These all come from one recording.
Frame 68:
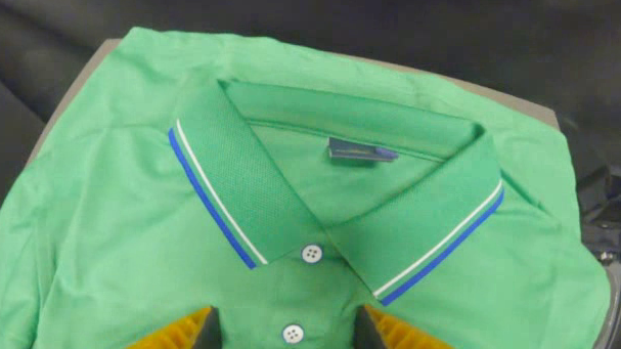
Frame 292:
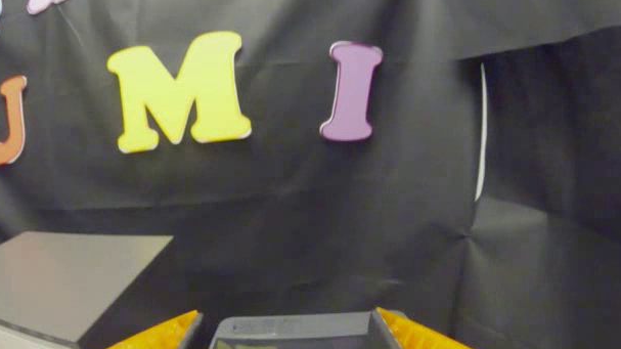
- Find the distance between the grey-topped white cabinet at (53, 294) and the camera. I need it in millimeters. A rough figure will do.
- 282 mm
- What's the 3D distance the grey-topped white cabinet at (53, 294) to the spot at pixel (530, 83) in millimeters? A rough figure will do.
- 901 mm
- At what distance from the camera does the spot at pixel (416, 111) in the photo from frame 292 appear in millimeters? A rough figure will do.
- 785 mm
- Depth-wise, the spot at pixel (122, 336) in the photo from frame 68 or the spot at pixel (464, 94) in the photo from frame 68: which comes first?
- the spot at pixel (122, 336) in the photo from frame 68
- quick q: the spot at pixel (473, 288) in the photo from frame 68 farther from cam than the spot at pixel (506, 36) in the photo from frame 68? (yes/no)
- no
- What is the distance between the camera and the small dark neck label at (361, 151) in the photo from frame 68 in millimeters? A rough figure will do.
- 149 mm
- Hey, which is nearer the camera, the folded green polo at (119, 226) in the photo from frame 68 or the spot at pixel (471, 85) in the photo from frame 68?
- the folded green polo at (119, 226) in the photo from frame 68
